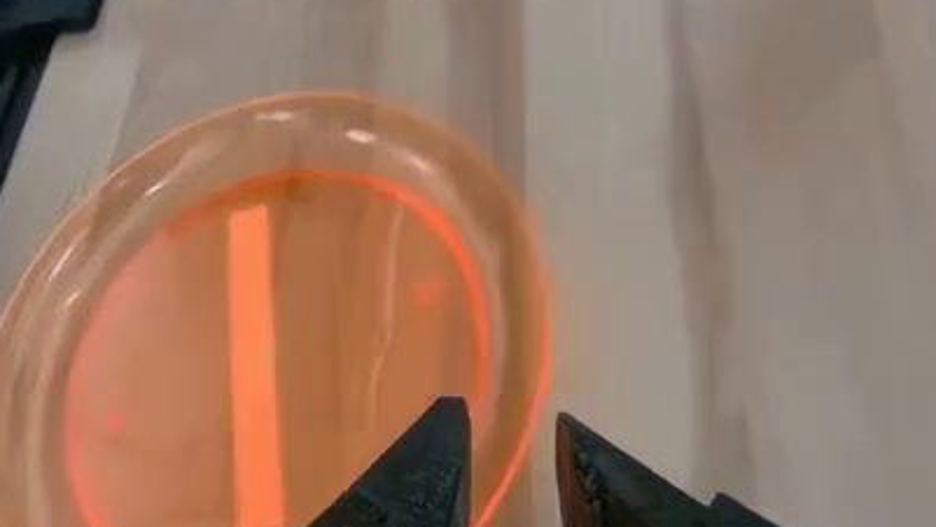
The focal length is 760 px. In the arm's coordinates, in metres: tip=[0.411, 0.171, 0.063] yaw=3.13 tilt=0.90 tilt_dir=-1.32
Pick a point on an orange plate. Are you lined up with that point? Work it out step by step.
Orange plate: at (281, 287)
Where the gripper would land if lowered vertically: (569, 518)
Gap right in the picture ~ -0.073 m
Gap up in the picture ~ 0.065 m
Picture right, in the arm's axes = (cos(yaw), sin(yaw)) = (cos(3.13), sin(3.13)) = (-1.000, 0.012)
Picture up, in the arm's axes = (-sin(yaw), cos(yaw)) = (-0.012, -1.000)
Move = gap right * picture right + gap up * picture up = -0.073 * (-1.000, 0.012) + 0.065 * (-0.012, -1.000) = (0.072, -0.066) m
Target = tip + move = (0.411, 0.171) + (0.072, -0.066) = (0.483, 0.105) m
Distance to move = sqrt(0.072**2 + (-0.066)**2) = 0.098 m
Lined up (within 0.02 m)? 0.098 >= 0.02, so no
